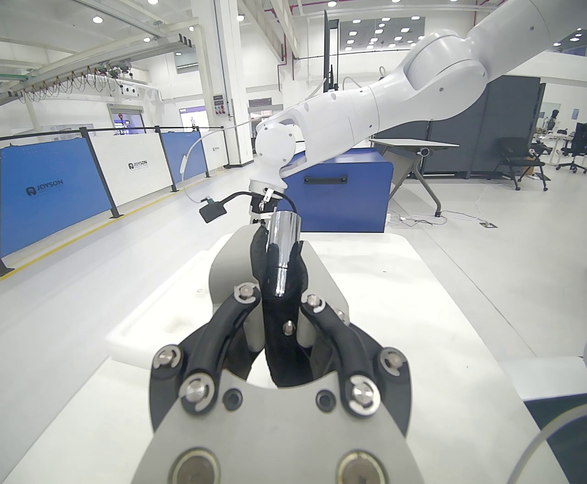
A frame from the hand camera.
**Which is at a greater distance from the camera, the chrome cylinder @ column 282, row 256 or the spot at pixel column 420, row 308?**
The spot at pixel column 420, row 308.

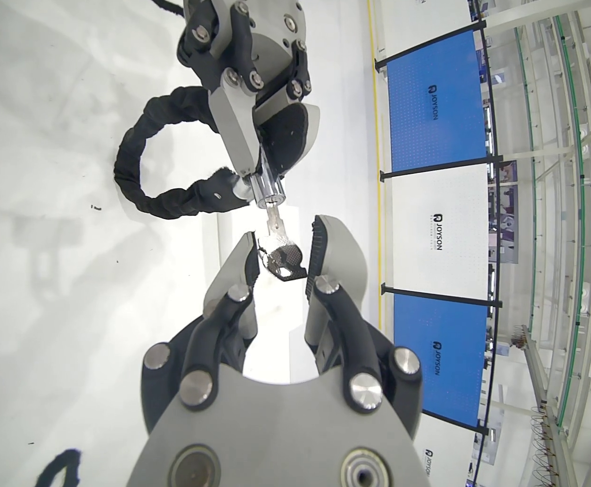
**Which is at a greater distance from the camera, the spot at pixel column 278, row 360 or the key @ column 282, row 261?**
The spot at pixel column 278, row 360.

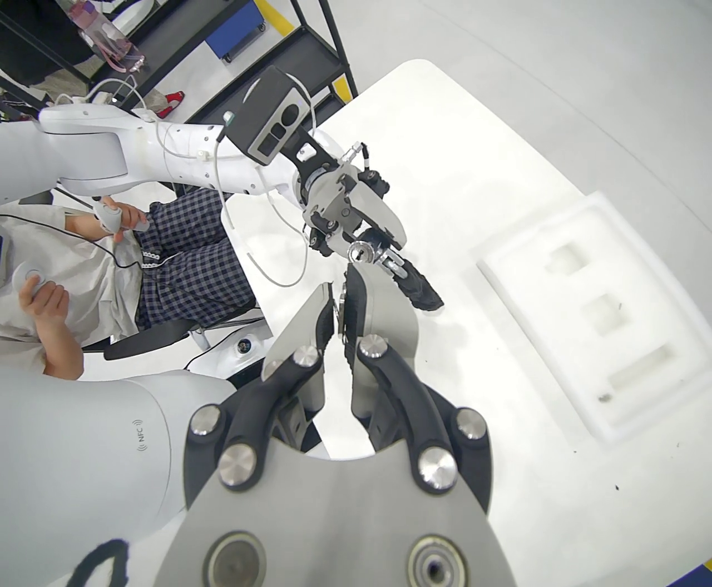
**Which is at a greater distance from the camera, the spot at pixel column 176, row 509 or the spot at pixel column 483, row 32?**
The spot at pixel column 483, row 32.

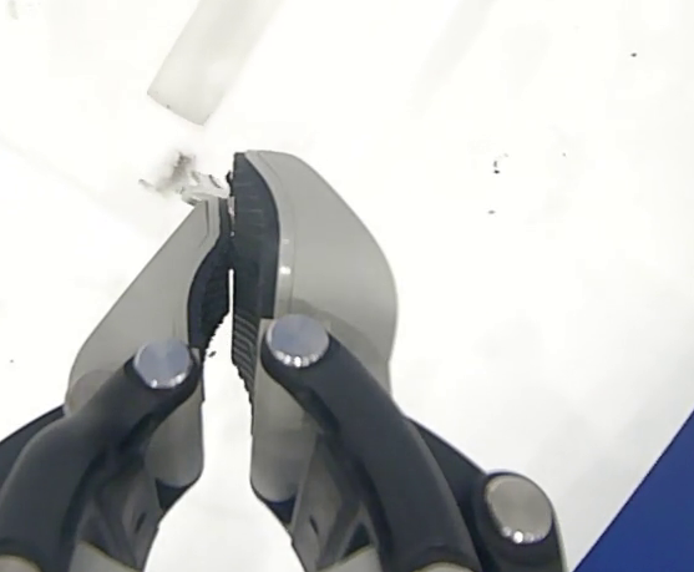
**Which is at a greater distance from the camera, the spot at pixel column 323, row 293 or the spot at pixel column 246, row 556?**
The spot at pixel column 246, row 556.

